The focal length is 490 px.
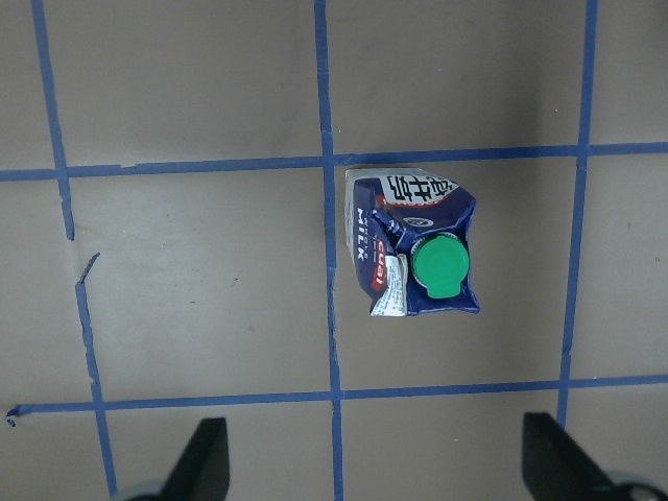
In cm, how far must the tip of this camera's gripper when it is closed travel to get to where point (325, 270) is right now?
31.4

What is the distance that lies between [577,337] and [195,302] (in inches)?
15.21

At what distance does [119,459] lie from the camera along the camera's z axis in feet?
1.696

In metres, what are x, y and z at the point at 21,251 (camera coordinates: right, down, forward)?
(-0.299, 0.000, 0.459)

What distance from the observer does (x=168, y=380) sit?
495mm

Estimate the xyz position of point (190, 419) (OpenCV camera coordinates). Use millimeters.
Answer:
(-152, 176, 507)

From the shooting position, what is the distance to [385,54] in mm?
426

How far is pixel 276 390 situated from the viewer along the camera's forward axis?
0.501 metres

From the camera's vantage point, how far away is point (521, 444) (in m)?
0.522

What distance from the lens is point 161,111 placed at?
0.432 m

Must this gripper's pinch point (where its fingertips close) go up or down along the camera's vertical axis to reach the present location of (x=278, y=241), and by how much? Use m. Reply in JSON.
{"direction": "up", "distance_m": 0.066}

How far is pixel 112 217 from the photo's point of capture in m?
0.454

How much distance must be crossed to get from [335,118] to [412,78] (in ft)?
0.251

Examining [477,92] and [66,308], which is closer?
[477,92]

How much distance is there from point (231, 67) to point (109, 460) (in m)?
0.424

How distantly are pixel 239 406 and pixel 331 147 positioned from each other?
28.0cm

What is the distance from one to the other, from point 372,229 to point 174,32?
10.26 inches

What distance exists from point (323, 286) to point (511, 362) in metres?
0.211

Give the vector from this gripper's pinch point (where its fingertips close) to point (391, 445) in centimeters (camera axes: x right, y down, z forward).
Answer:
(4.8, 15.0, 35.9)

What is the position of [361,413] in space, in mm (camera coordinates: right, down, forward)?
(27, 171, 509)

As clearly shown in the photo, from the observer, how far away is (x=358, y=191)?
0.326 meters

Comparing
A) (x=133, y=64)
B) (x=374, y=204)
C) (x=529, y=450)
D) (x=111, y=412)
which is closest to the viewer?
(x=529, y=450)

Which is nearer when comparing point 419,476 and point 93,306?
point 93,306

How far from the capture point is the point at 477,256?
0.472 m

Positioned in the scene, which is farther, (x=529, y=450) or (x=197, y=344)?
(x=197, y=344)

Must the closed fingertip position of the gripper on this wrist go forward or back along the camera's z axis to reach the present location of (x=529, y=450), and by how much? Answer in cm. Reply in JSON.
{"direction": "back", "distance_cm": 2.0}

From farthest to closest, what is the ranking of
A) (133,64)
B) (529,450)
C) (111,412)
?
1. (111,412)
2. (133,64)
3. (529,450)
